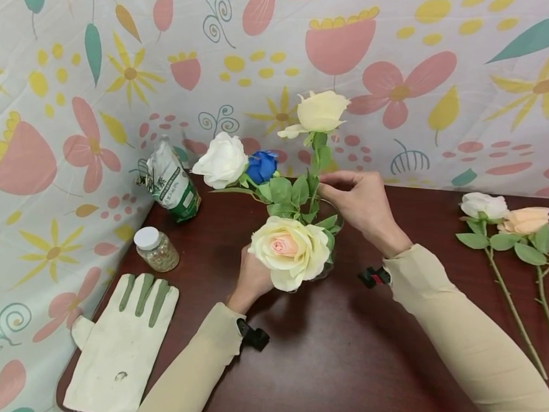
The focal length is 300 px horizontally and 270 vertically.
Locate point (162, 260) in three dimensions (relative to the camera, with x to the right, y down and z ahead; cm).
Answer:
(-21.5, 11.7, 55.2)

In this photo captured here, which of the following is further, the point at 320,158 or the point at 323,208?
the point at 323,208

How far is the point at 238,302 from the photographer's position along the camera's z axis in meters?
0.468

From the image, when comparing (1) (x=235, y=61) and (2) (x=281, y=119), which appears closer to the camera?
(1) (x=235, y=61)

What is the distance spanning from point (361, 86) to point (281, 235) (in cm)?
31.7

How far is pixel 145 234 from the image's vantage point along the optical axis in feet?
1.681

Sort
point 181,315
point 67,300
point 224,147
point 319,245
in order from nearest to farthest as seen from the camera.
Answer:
point 319,245 → point 224,147 → point 67,300 → point 181,315

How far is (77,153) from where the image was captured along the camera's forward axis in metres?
0.398

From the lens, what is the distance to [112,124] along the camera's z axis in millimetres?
496

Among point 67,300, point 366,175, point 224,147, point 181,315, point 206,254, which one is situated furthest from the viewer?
point 206,254

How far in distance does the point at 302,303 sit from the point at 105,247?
387 millimetres

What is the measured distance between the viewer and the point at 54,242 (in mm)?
397

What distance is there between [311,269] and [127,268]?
1.515ft

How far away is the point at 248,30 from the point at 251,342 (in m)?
0.514

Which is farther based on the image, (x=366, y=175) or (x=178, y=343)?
(x=178, y=343)

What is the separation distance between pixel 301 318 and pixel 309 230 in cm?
28.0

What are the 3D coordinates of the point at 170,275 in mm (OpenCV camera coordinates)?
(-214, 161, 594)

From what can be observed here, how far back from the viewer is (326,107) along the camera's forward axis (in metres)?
0.387

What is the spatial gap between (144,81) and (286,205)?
14.67 inches

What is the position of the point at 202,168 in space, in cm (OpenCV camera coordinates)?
(-9.6, -5.6, 38.7)

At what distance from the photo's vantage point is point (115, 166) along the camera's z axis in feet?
1.637

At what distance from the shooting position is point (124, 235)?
586 mm

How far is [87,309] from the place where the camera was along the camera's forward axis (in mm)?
539
